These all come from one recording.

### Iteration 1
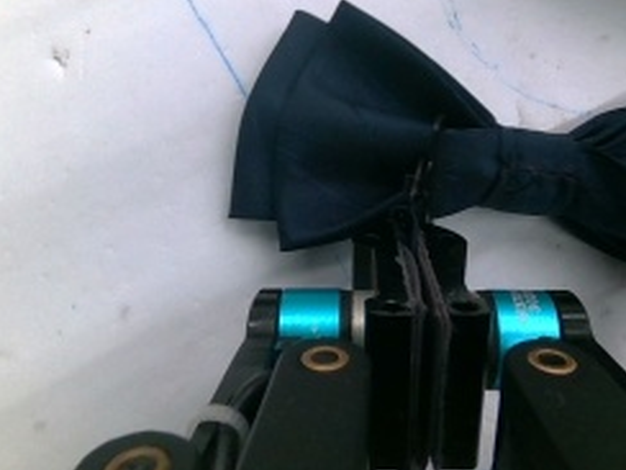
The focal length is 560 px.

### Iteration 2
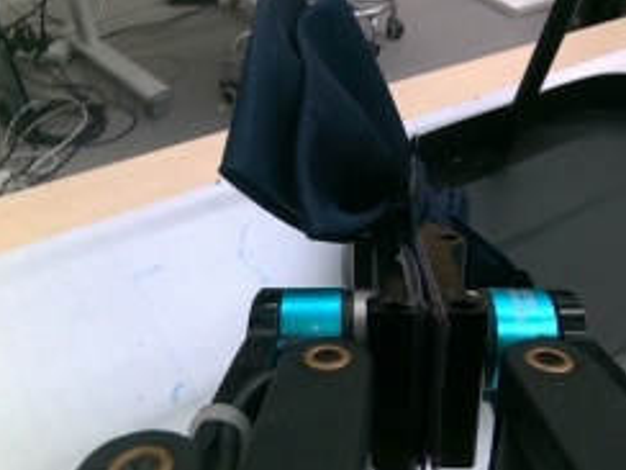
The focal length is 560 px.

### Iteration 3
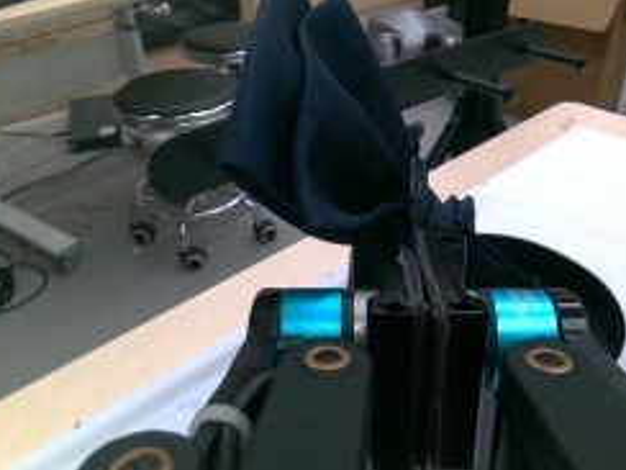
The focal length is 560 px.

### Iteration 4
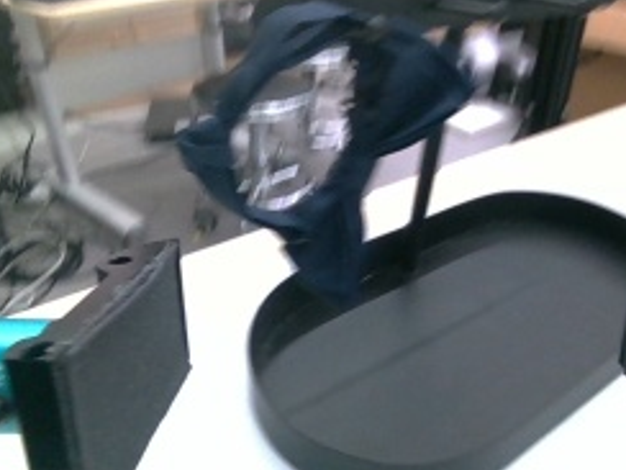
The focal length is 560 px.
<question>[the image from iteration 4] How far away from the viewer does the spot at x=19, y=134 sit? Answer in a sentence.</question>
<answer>Along the camera's viewing axis, the spot at x=19, y=134 is 2.29 metres out.</answer>
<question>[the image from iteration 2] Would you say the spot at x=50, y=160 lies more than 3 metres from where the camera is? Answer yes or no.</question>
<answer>No</answer>
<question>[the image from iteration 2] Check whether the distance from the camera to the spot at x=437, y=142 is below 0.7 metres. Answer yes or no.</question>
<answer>Yes</answer>
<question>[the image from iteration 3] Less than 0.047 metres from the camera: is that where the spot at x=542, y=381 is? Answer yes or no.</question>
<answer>No</answer>
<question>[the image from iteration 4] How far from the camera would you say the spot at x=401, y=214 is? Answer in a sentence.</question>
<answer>The distance between the lens and the spot at x=401, y=214 is 0.48 metres.</answer>
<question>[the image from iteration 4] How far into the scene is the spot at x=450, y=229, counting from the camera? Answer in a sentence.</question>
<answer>The photo places the spot at x=450, y=229 at a depth of 0.41 metres.</answer>
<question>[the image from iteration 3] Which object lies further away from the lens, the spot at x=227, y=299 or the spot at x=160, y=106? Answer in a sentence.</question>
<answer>Out of the spot at x=227, y=299 and the spot at x=160, y=106, the one further from the camera is the spot at x=160, y=106.</answer>
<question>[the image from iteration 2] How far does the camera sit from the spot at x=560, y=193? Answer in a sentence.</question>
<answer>The spot at x=560, y=193 has a depth from the camera of 0.32 metres.</answer>
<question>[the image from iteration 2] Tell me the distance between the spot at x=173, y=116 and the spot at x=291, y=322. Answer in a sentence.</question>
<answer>The 3D distance between the spot at x=173, y=116 and the spot at x=291, y=322 comes to 1.53 metres.</answer>
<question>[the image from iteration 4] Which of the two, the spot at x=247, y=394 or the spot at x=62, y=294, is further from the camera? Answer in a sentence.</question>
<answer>Of the spot at x=247, y=394 and the spot at x=62, y=294, the camera is farther from the spot at x=62, y=294.</answer>
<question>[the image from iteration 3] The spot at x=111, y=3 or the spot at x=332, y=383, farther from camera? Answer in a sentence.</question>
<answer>Of the spot at x=111, y=3 and the spot at x=332, y=383, the one farther from the camera is the spot at x=111, y=3.</answer>
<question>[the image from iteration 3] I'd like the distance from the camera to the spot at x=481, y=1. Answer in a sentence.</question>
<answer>The estimated depth of the spot at x=481, y=1 from the camera is 1.34 metres.</answer>
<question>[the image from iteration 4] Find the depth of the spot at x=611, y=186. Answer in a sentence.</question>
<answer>Seen from the camera, the spot at x=611, y=186 lies at a depth of 0.49 metres.</answer>
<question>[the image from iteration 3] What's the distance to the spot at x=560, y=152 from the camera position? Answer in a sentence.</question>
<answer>The depth at the spot at x=560, y=152 is 0.58 metres.</answer>
